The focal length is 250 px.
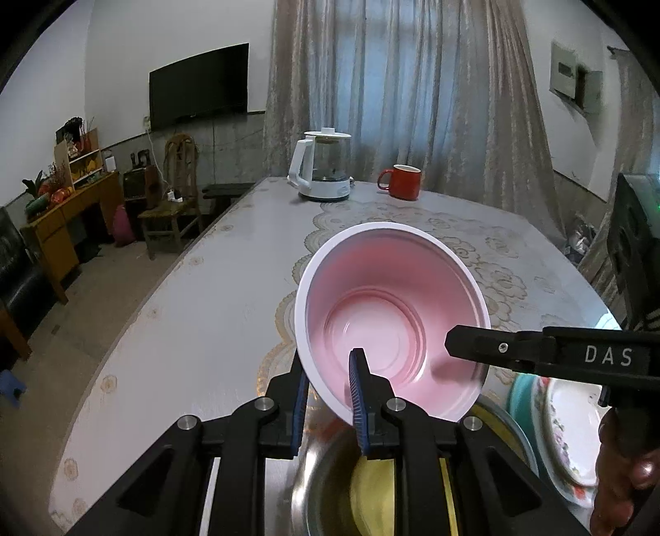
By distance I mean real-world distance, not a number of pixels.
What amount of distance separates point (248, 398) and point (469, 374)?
18.3 cm

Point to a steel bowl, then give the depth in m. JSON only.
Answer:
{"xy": [322, 487], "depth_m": 0.122}

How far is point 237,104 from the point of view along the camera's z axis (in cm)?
146.3

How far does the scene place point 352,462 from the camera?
14.2 cm

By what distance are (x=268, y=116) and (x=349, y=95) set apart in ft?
1.942

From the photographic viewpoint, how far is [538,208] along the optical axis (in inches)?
54.61

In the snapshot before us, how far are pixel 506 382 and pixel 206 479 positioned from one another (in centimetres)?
29.8

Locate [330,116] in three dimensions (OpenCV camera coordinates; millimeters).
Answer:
(12, -1187, 1469)

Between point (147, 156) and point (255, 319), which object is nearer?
point (255, 319)

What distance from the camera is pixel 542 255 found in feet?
1.616

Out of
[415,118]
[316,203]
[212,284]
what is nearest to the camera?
[212,284]

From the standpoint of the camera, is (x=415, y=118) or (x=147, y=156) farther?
(x=147, y=156)

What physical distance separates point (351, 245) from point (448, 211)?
60.3 centimetres

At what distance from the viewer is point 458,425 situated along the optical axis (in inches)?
2.58

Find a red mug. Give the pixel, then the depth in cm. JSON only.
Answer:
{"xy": [402, 182], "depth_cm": 62.7}

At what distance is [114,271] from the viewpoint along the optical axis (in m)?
1.587

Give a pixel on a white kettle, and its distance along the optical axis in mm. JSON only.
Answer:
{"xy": [324, 167], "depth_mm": 556}

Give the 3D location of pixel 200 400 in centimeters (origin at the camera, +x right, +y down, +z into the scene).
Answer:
(-11.9, 10.5, 19.8)

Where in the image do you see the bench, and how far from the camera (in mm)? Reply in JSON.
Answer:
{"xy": [186, 330], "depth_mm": 261}

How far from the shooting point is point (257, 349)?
25.2 cm

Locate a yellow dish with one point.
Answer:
(371, 495)

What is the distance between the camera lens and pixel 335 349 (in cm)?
15.7

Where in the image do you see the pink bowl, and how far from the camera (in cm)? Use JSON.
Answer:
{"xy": [392, 322], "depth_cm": 17.2}
